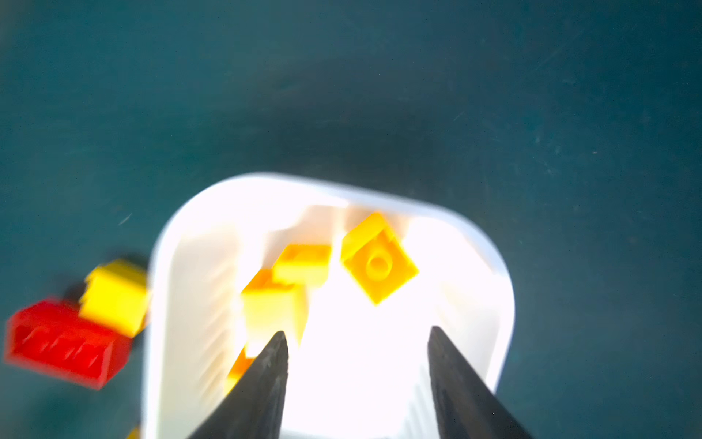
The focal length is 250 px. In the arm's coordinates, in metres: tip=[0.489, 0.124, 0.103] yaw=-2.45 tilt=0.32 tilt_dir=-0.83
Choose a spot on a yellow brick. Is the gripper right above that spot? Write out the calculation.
Yellow brick: pixel (377, 260)
Going straight down, the gripper lands at: (352, 259)
Error right in the picture ≈ 0.013 m
Error up in the picture ≈ 0.016 m
Picture right, in the arm's axes = (cos(yaw), sin(yaw)) = (cos(-2.45), sin(-2.45)) = (-0.770, -0.638)
Picture up, in the arm's axes = (-sin(yaw), cos(yaw)) = (0.638, -0.770)
Move = error right × picture right + error up × picture up = 0.013 × (-0.770, -0.638) + 0.016 × (0.638, -0.770) = (0.000, -0.021) m
New position = tip + move = (0.489, 0.124) + (0.000, -0.021) = (0.489, 0.103) m
Distance to move = √(0.000² + (-0.021)²) = 0.021 m
Lined up (within 0.02 m)? 0.021 ≥ 0.02, so no
